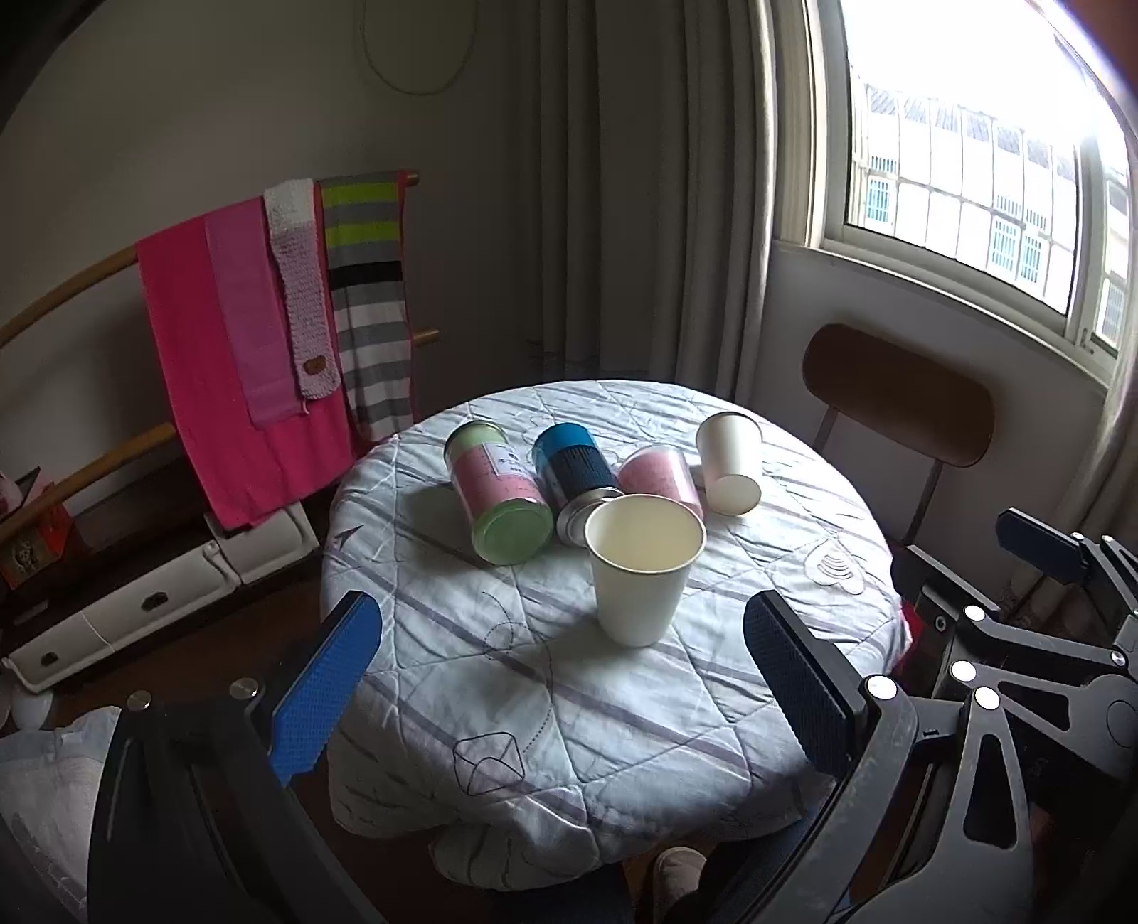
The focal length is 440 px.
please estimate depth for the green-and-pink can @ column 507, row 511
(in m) Roughly 0.325 m from the viewpoint.
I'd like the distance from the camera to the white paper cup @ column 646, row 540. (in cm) 29.6 cm or so.
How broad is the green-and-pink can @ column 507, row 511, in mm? It's about 61 mm across.
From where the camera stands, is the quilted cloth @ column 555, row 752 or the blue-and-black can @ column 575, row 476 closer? The quilted cloth is nearer the lens.
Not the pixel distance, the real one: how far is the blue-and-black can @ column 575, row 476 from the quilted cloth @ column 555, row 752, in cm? Approximately 21.3 cm.
